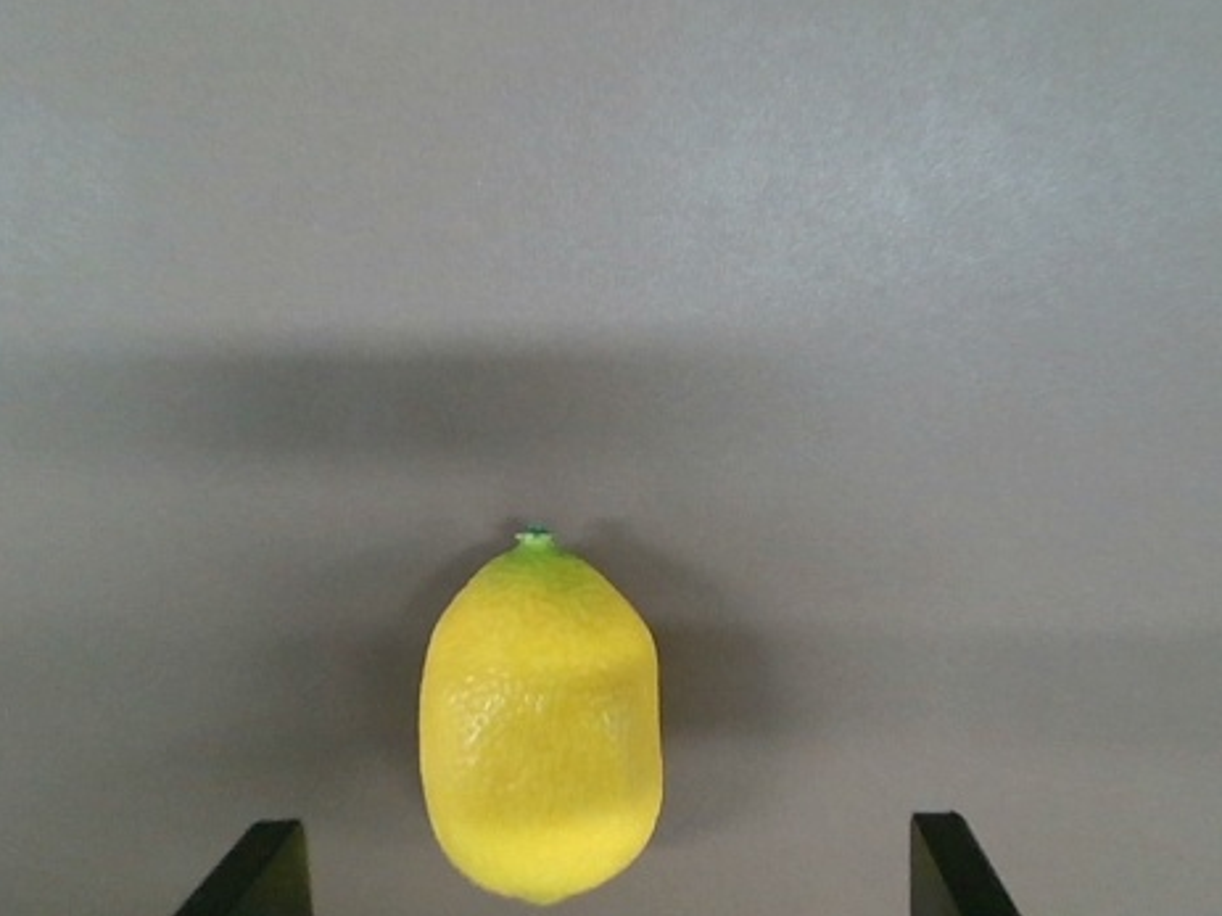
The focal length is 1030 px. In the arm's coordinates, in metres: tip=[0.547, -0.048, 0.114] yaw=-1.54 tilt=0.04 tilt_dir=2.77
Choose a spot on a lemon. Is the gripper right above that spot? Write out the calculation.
Lemon: at (542, 706)
Going straight down, the gripper lands at: (636, 651)
Offset right in the picture ≈ -0.020 m
Offset up in the picture ≈ -0.005 m
Picture right, in the arm's axes = (cos(yaw), sin(yaw)) = (cos(-1.54), sin(-1.54)) = (0.031, -1.000)
Picture up, in the arm's axes = (-sin(yaw), cos(yaw)) = (1.000, 0.031)
Move = offset right * picture right + offset up * picture up = -0.020 * (0.031, -1.000) + (-0.005) * (1.000, 0.031) = (-0.006, 0.020) m
New position = tip + move = (0.547, -0.048) + (-0.006, 0.020) = (0.541, -0.028) m
Length of the move = sqrt((-0.006)^2 + 0.020^2) = 0.021 m
Lined up (within 0.02 m)? 0.021 >= 0.02, so no
